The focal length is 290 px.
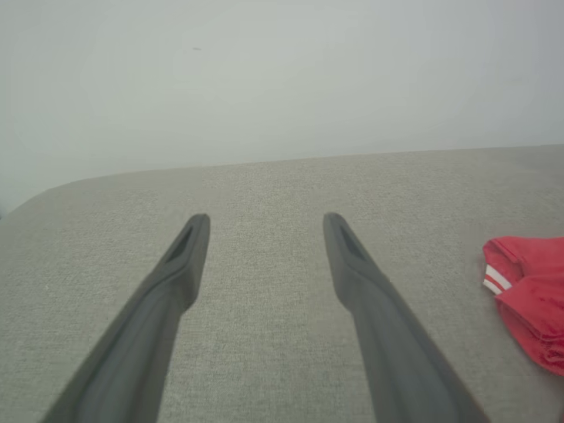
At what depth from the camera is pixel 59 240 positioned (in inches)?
12.41

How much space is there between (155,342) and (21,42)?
2.461 feet

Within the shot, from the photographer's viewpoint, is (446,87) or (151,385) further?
(446,87)

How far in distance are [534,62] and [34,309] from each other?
88.6cm

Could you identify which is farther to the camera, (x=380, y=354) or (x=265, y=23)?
(x=265, y=23)

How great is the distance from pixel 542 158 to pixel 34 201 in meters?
0.766

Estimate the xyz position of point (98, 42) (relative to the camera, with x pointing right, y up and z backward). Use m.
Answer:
(-0.353, 0.325, -0.520)

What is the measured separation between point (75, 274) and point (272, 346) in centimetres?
20.2

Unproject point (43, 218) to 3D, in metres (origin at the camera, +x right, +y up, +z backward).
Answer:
(-0.315, -0.010, -0.365)

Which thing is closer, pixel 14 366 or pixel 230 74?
pixel 14 366

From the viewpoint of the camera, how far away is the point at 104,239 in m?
0.306

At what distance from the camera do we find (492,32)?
0.530 m

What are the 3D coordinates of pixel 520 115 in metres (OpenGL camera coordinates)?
(0.532, 0.214, -0.622)

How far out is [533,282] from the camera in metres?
0.200

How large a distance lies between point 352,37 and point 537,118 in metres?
0.468

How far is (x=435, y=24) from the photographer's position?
521 mm

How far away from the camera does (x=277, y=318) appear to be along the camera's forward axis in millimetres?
213

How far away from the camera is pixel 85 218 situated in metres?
0.348

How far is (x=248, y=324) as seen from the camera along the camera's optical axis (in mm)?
212

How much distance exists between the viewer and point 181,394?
0.176 metres

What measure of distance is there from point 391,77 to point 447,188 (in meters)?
0.339

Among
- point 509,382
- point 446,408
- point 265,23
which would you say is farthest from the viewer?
point 265,23

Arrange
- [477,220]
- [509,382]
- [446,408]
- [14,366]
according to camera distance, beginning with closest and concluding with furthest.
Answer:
[446,408] → [509,382] → [14,366] → [477,220]
